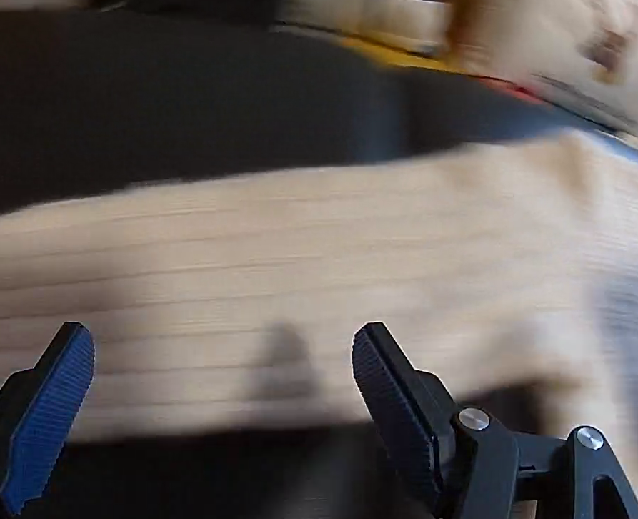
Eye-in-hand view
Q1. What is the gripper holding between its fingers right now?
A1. Nothing

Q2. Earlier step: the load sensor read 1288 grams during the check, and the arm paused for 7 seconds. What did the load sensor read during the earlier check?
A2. The load sensor read 1288 grams.

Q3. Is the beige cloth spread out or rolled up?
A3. Spread out

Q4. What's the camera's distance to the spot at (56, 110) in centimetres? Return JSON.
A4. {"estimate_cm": 19.5}

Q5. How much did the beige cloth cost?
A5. I can't tell the cloth's price from this photo.

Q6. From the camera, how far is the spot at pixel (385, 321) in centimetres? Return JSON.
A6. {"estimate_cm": 15.2}

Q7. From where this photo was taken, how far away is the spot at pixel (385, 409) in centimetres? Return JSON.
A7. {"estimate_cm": 9.8}

